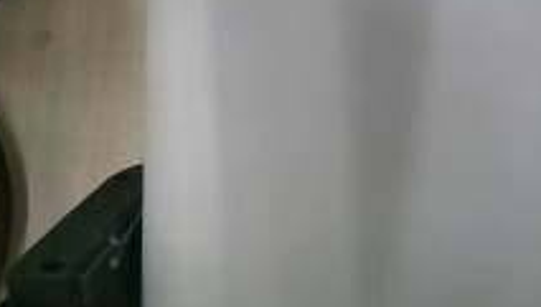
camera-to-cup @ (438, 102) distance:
4.8cm
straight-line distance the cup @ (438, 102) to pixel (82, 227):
5.2cm
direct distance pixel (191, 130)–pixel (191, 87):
0.4cm
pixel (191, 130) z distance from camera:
5.8cm
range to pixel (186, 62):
5.7cm
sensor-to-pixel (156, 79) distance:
6.2cm
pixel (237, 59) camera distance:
5.3cm
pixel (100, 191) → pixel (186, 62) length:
3.9cm
